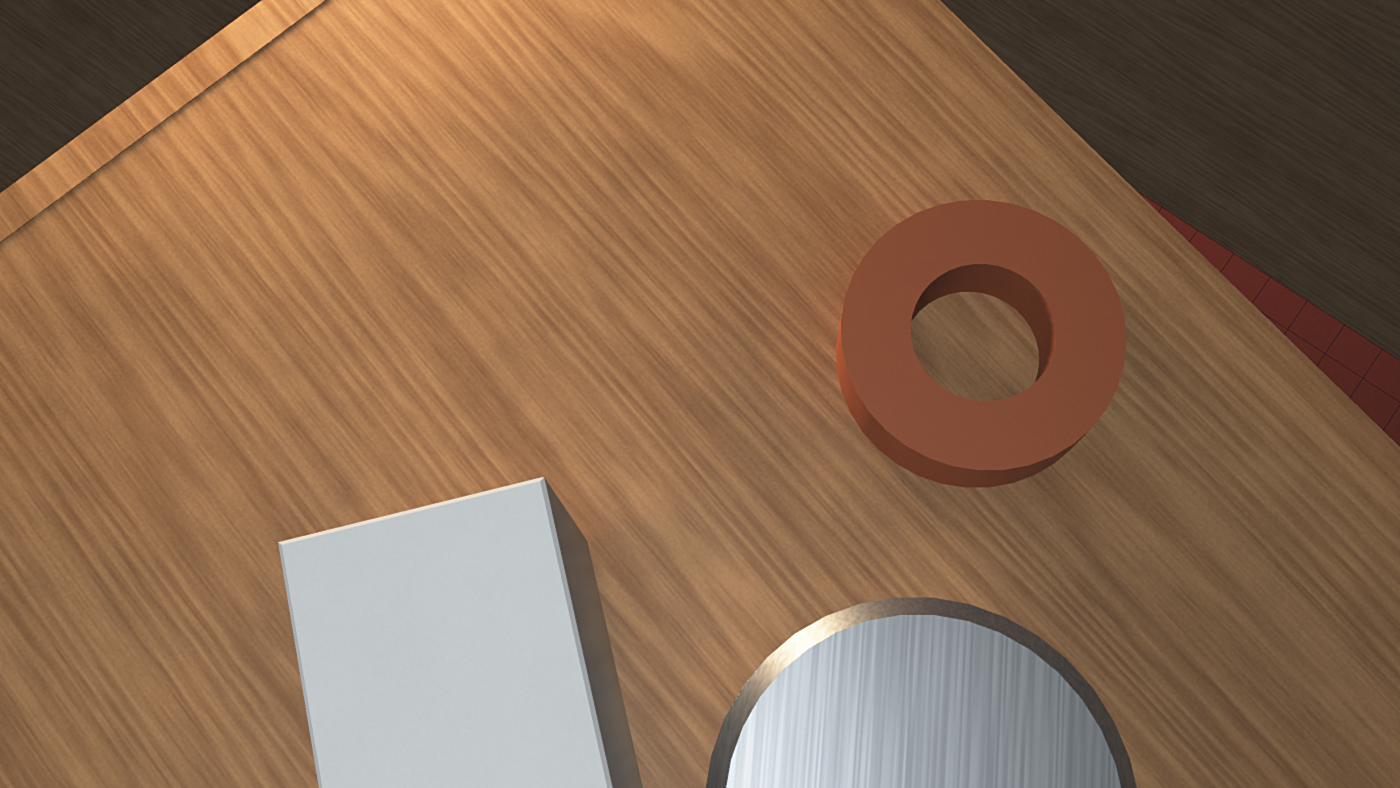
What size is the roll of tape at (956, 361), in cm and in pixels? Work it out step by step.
Real size ≈ 6.6 cm
Endpoints: (874, 444), (1079, 239)
Apparent size = √((1079 − 874)² + (444 − 239)²) = 290 px
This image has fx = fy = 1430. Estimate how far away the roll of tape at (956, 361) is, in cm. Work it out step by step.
Depth = focal length × real size / apparent size = 1430 × 6.6 / 290 = 32.5 cm
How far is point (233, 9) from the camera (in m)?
1.742
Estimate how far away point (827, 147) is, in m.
0.350
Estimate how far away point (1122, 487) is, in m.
0.326
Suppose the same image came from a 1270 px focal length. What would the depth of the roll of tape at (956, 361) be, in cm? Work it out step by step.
Depth = focal length × real size / apparent size = 1270 × 6.6 / 290 = 28.9 cm
